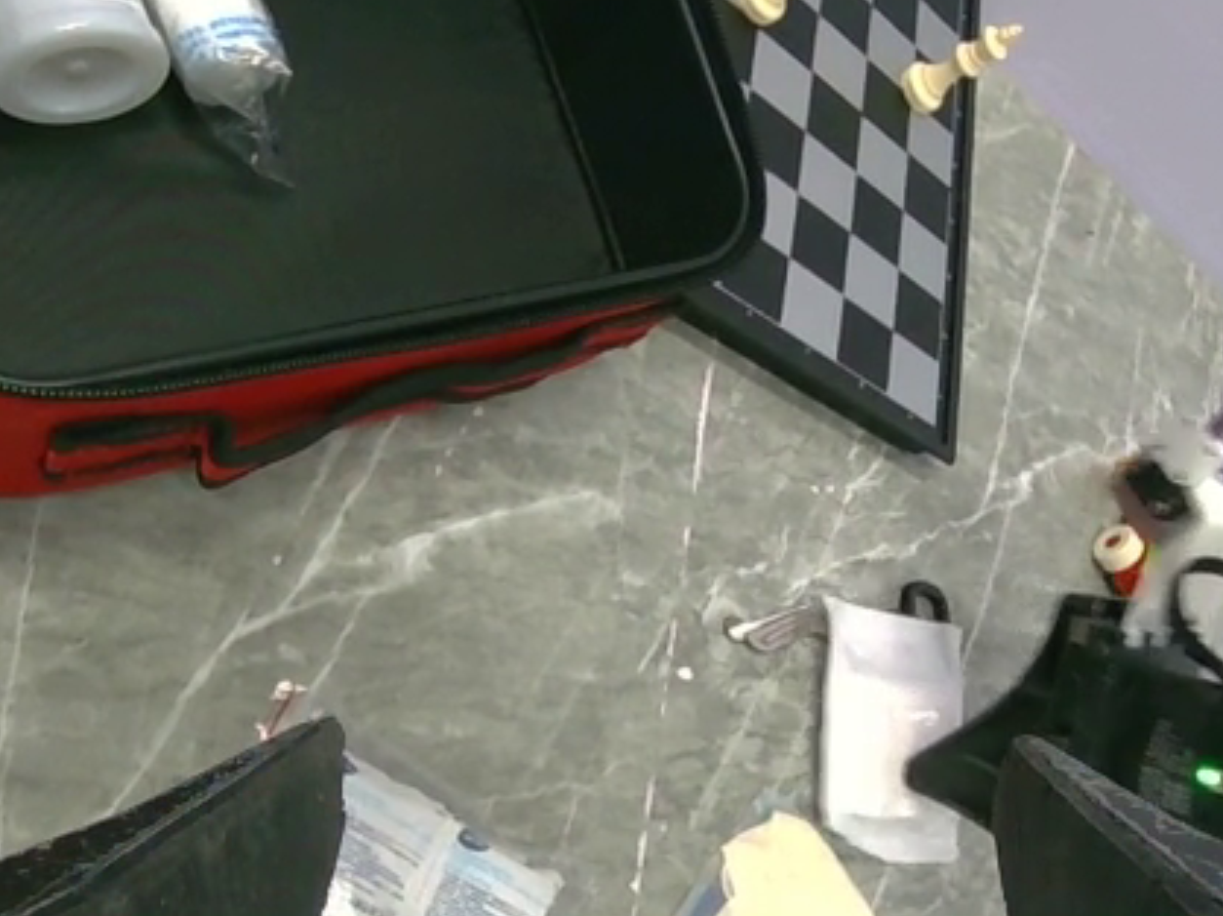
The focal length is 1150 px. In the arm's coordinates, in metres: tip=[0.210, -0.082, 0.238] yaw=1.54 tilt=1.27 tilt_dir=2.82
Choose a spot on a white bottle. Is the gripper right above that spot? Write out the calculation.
White bottle: pixel (68, 51)
Spot straight below the gripper: (129, 838)
Gap right in the image ≈ -0.058 m
Gap up in the image ≈ 0.190 m
Image right, in the arm's axes = (cos(yaw), sin(yaw)) = (cos(1.54), sin(1.54)) = (0.031, 1.000)
Image up, in the arm's axes = (-sin(yaw), cos(yaw)) = (-1.000, 0.031)
Move = gap right * image right + gap up * image up = -0.058 * (0.031, 1.000) + 0.190 * (-1.000, 0.031) = (-0.192, -0.052) m
Goal = tip + move = (0.210, -0.082) + (-0.192, -0.052) = (0.018, -0.134) m
Length of the move = sqrt((-0.192)^2 + (-0.052)^2) = 0.199 m
Lined up (within 0.02 m)? 0.199 >= 0.02, so no
